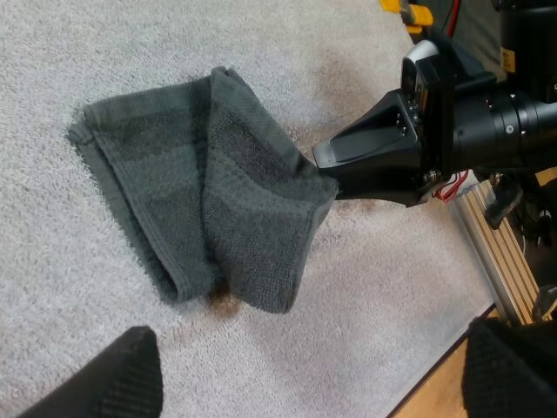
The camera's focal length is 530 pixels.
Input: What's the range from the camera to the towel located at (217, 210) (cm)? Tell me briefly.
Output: About 35 centimetres from the camera.
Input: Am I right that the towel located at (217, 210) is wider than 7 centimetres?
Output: Yes
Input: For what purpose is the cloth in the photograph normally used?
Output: Drying or wiping things.
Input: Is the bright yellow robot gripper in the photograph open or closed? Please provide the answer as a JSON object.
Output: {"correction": "The gripper is black, with a little grey, rather than bright yellow."}
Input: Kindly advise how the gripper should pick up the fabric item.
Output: Pinch an edge or fold, then lift gently.
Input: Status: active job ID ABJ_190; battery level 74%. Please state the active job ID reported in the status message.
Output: The active job ID is ABJ_190.
